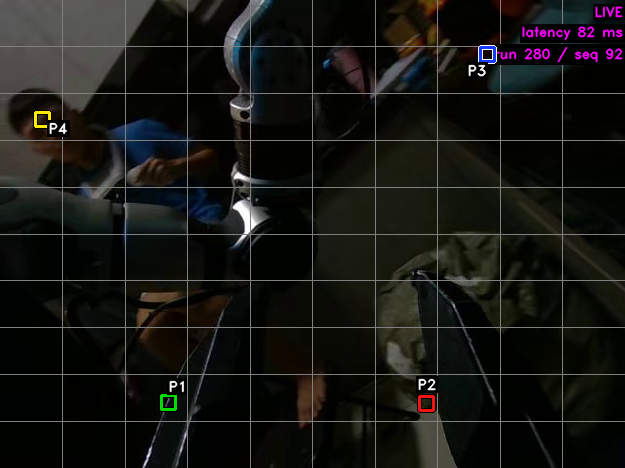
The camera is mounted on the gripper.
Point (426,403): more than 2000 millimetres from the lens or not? no
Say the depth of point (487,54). 551 millimetres
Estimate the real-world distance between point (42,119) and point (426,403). 1301 millimetres
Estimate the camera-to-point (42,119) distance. 1126 millimetres
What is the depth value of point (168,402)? 70 millimetres
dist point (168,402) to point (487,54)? 615 millimetres
